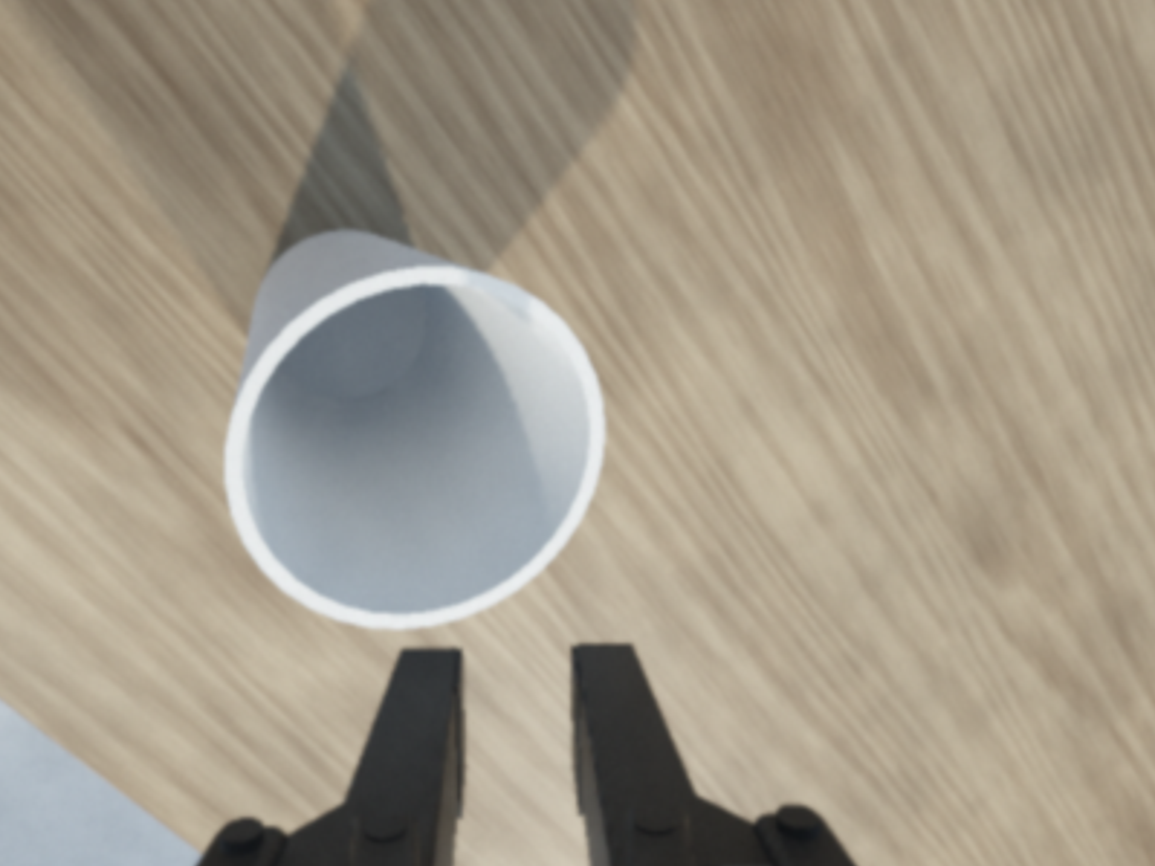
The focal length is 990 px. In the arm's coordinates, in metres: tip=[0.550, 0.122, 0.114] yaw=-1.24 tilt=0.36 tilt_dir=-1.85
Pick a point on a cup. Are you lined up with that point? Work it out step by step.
Cup: at (406, 433)
Spot straight below the gripper: (358, 389)
Error right in the image: about 0.008 m
Error up in the image: about -0.004 m
Image right, in the arm's axes = (cos(yaw), sin(yaw)) = (cos(-1.24), sin(-1.24)) = (0.325, -0.946)
Image up, in the arm's axes = (-sin(yaw), cos(yaw)) = (0.946, 0.325)
Move = error right * image right + error up * image up = 0.008 * (0.325, -0.946) + (-0.004) * (0.946, 0.325) = (-0.001, -0.009) m
Target = tip + move = (0.550, 0.122) + (-0.001, -0.009) = (0.549, 0.113) m
Length of the move = sqrt((-0.001)^2 + (-0.009)^2) = 0.009 m
Lined up (within 0.02 m)? 0.009 < 0.02, so yes
